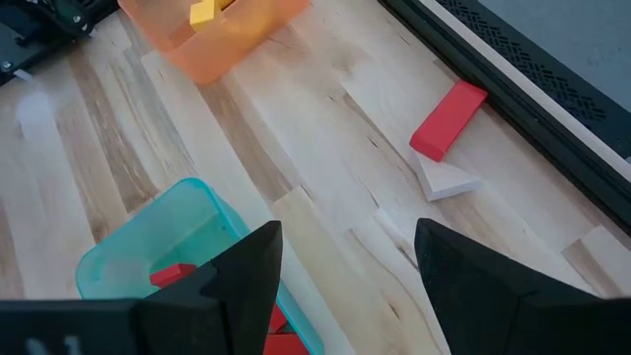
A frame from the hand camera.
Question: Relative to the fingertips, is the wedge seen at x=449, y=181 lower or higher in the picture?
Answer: higher

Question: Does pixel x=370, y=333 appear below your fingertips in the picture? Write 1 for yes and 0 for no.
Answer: 1

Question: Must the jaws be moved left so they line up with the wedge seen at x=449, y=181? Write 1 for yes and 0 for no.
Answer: 0

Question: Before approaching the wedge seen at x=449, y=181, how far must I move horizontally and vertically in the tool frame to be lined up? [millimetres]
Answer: 91 right, 35 down

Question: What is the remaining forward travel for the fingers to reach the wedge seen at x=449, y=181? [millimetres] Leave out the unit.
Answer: 141

